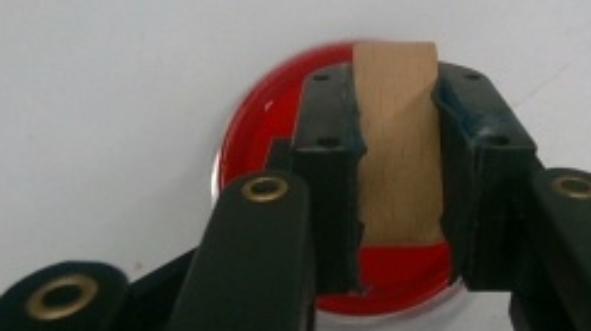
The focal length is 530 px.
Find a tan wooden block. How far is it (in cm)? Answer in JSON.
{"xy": [395, 137], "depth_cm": 10.2}
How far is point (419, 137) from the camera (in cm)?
10.3
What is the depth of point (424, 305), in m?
0.132
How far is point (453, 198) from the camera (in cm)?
9.5
